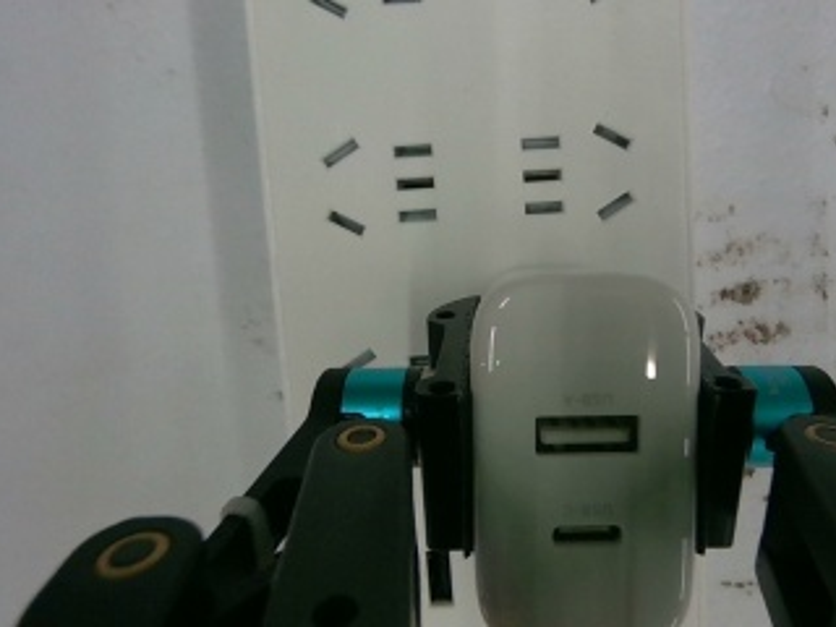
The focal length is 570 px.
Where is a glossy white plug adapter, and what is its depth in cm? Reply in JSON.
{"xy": [583, 338], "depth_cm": 7.8}
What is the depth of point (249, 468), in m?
0.15
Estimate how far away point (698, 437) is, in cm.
8.1
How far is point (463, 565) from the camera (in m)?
0.10
